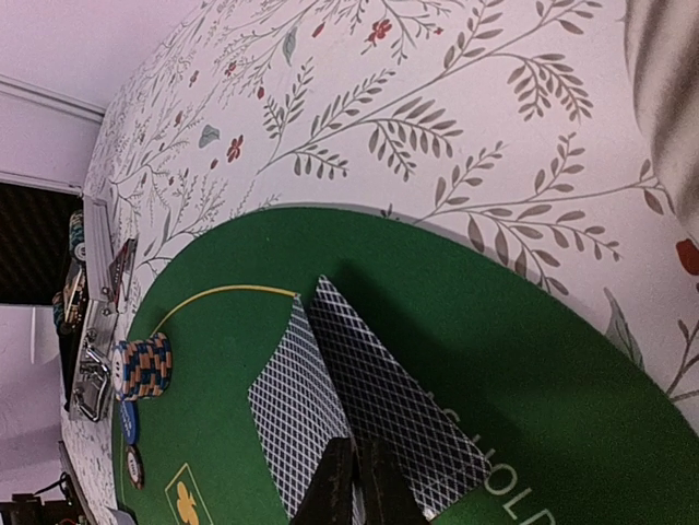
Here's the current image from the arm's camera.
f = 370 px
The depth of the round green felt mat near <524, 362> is 9.0 cm.
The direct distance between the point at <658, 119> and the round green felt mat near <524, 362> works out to 7.7 cm.
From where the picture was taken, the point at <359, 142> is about 14.3 cm away.
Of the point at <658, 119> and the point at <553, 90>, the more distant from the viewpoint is the point at <553, 90>.
